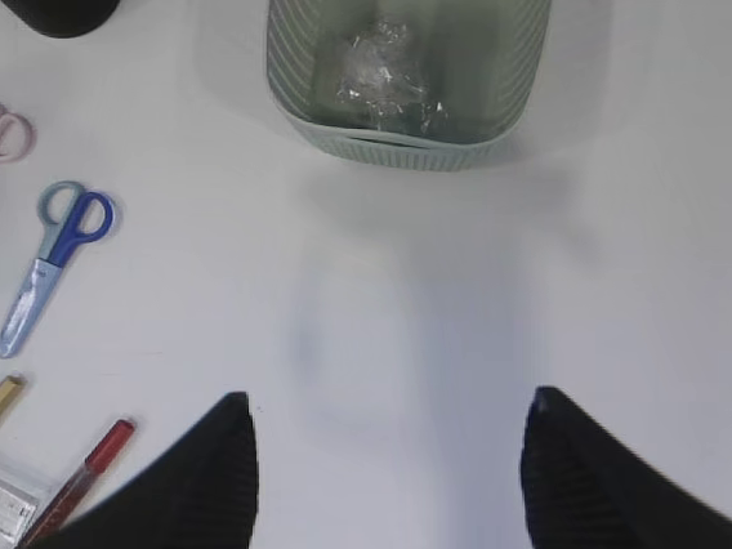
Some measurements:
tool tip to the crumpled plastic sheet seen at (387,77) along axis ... 12.7 inches
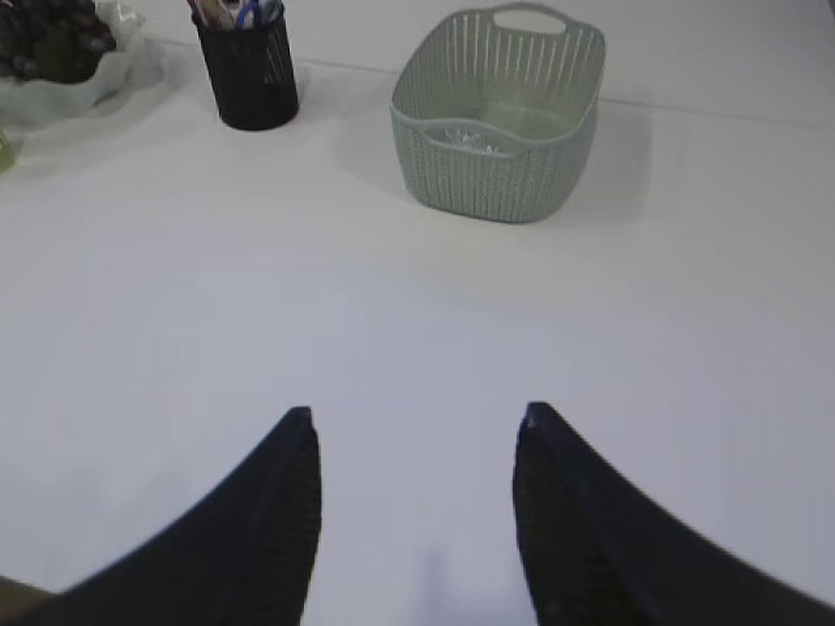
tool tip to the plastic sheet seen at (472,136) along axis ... 14.2 inches
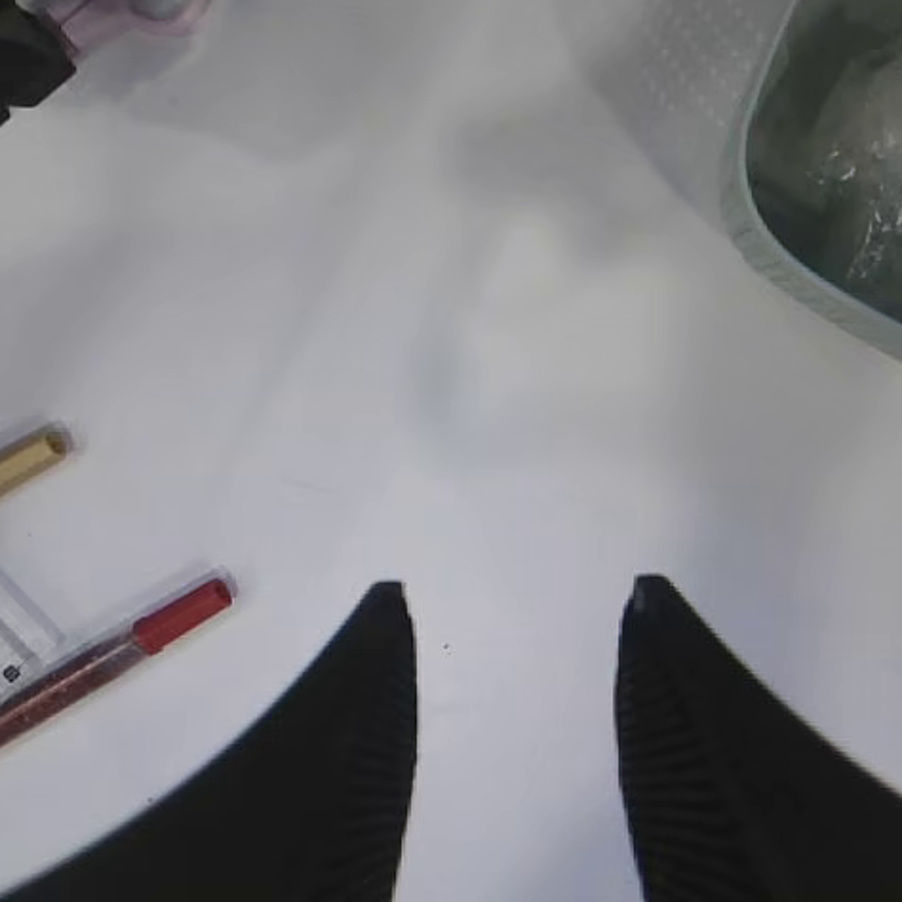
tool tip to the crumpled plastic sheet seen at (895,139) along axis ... 7.7 inches
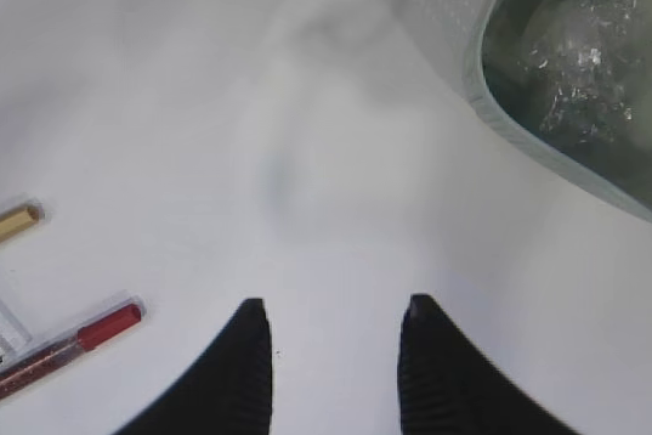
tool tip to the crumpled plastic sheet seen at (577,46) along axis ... 7.7 inches
